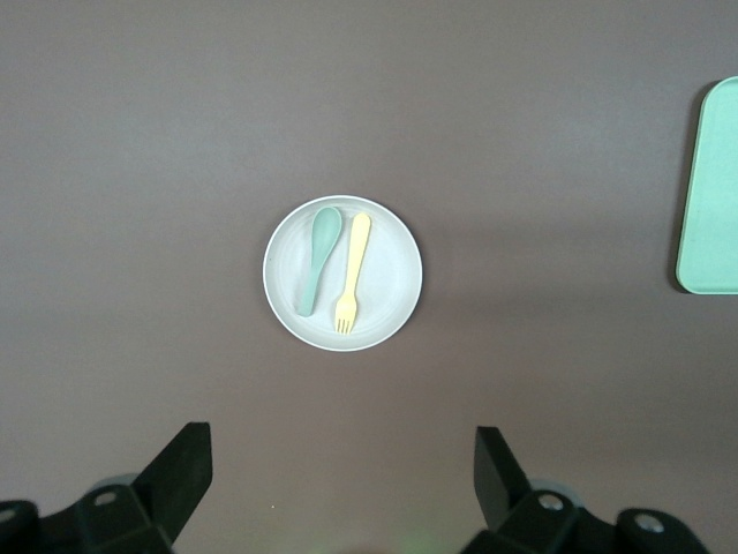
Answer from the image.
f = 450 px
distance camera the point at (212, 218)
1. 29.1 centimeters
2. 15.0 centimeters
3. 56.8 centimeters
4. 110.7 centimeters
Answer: 3.
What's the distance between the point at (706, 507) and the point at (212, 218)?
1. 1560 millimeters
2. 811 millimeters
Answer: 2.
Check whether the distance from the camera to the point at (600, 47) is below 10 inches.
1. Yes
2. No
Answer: 2.
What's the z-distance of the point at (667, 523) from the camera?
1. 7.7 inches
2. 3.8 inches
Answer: 2.
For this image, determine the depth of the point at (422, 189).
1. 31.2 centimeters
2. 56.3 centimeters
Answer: 2.
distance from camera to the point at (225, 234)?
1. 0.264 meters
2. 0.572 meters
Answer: 2.
